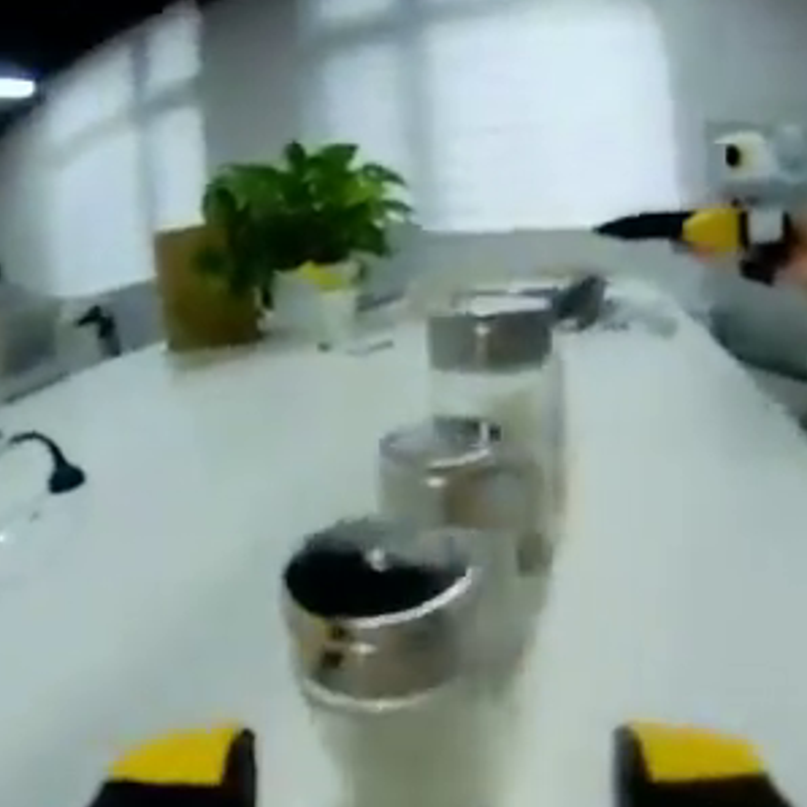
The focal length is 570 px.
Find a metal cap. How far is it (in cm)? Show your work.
Pixel: (496, 334)
Edges: (429, 333), (551, 333)
Span in the image = 551 - 429 = 122 px
Actual span ≈ 5.2 cm
Distance from the camera = focal length · actual span / span in the image = 570 · 5.2 / 122 = 24.3 cm
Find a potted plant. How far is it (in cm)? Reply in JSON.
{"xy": [304, 217], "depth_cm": 87.8}
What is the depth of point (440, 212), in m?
2.369
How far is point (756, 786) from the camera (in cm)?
8.0
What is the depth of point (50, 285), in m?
3.304
